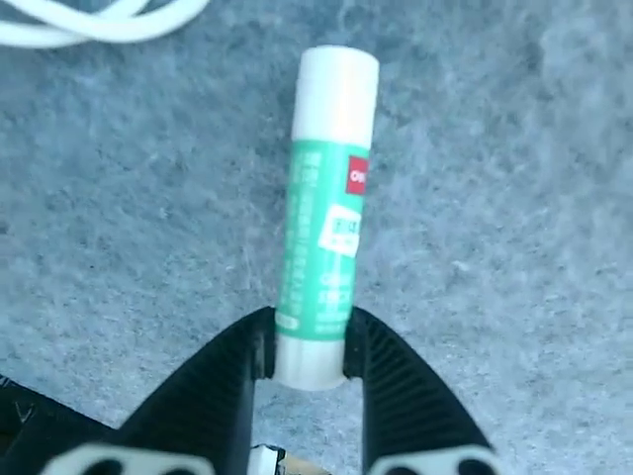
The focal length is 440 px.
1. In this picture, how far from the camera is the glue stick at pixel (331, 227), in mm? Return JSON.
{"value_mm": 113}
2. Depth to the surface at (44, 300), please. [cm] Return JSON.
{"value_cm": 18.2}
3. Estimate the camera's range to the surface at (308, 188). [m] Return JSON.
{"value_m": 0.112}
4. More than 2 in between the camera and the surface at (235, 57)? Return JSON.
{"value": true}
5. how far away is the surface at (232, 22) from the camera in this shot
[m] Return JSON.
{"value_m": 0.123}
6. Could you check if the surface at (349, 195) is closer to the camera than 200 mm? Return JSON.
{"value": true}
